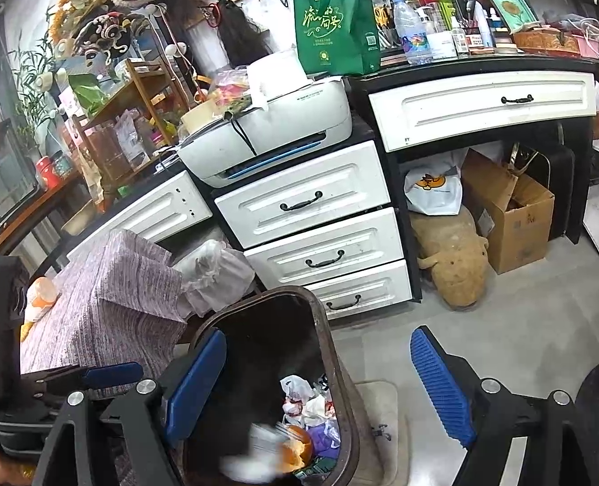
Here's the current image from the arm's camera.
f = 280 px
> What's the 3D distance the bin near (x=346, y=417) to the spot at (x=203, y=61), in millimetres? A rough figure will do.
1104
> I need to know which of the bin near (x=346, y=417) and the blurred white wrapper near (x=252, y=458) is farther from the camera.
blurred white wrapper
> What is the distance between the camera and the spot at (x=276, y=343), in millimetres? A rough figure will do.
451
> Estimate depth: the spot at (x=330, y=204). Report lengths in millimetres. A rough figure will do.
686
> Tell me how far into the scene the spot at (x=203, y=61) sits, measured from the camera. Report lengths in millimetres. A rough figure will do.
813
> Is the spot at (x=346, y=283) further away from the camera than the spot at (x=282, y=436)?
yes
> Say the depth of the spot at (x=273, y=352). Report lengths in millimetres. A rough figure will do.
461
